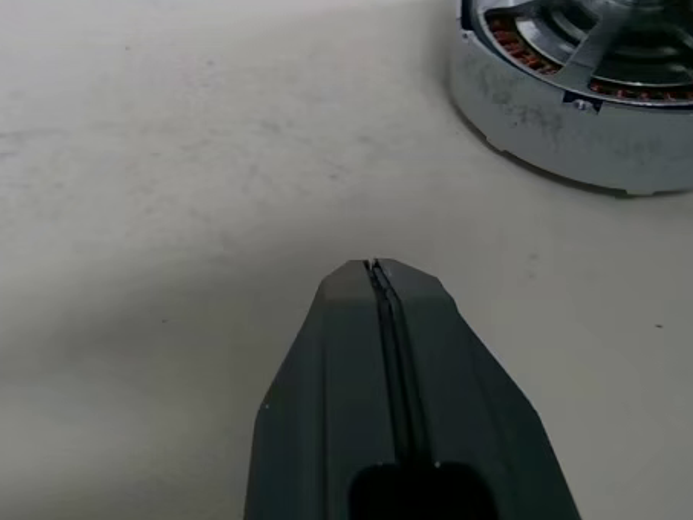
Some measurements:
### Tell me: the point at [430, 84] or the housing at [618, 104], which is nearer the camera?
The housing at [618, 104].

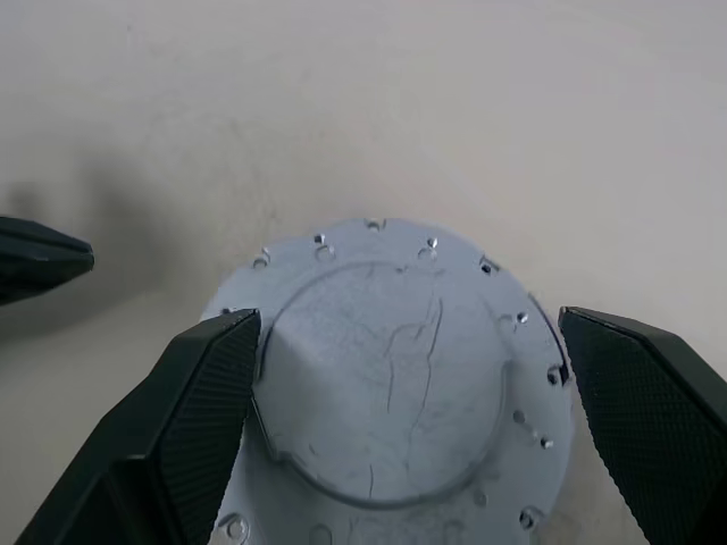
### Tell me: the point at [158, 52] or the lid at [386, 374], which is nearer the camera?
The lid at [386, 374].

